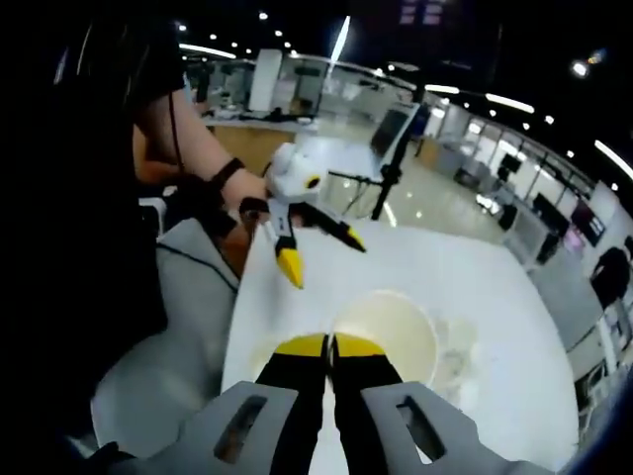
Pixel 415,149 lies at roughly 4.86 metres from the camera.
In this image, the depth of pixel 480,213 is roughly 3.45 metres.
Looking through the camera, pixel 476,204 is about 3.78 metres away.
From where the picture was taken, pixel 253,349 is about 0.30 metres away.
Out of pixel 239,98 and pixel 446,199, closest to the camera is pixel 446,199.
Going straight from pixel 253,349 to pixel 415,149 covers 5.81 metres.
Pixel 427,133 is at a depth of 4.58 metres.
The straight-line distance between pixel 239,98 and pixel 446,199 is 5.65 metres.
